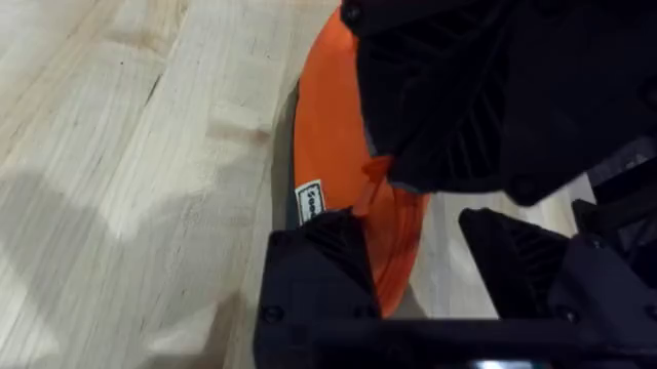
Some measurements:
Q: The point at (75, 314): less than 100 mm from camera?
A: No.
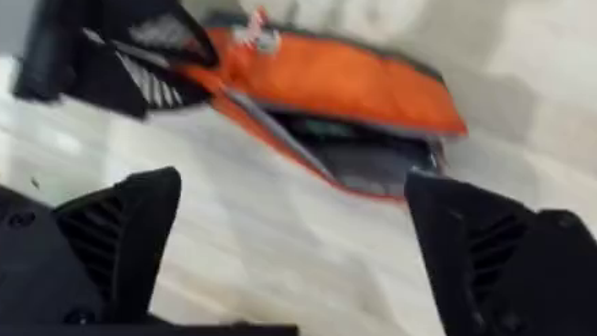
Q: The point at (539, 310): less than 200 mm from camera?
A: Yes.
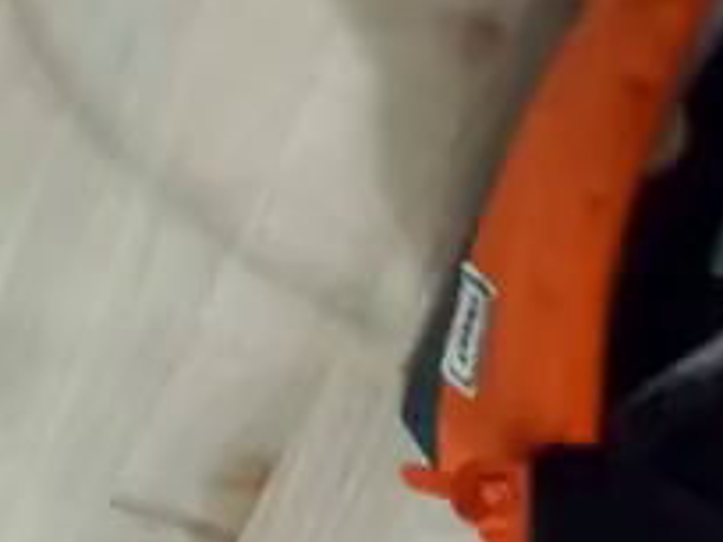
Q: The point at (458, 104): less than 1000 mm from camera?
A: Yes.
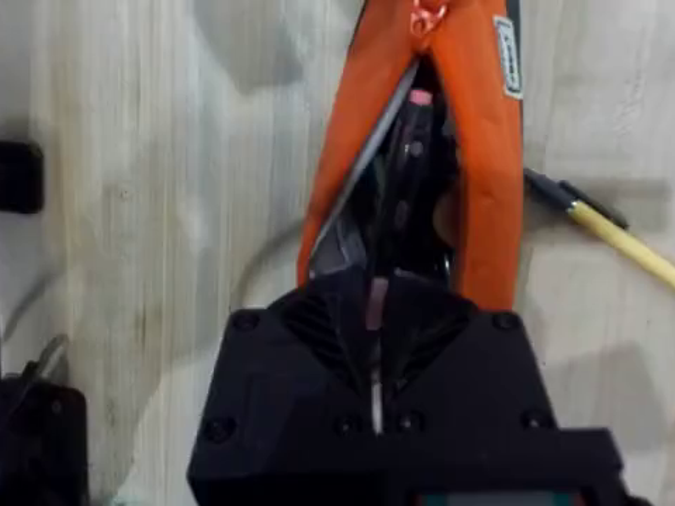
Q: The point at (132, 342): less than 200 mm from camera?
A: No.
